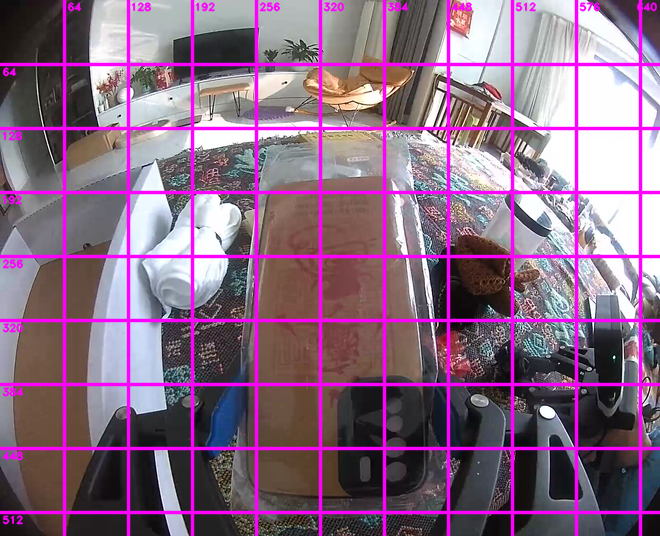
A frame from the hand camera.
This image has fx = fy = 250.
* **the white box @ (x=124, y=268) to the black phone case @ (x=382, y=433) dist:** 8.3 inches
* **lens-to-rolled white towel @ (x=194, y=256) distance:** 8.3 inches
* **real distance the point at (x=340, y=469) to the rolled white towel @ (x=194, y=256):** 8.3 inches
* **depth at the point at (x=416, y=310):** 4.3 inches
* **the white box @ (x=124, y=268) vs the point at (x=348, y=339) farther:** the white box @ (x=124, y=268)
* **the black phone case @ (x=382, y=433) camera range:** 3.2 inches
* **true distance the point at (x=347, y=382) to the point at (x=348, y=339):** 0.7 inches
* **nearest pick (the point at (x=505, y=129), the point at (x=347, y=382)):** the point at (x=347, y=382)
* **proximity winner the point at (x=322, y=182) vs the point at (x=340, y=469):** the point at (x=340, y=469)
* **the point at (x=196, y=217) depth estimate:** 9.5 inches
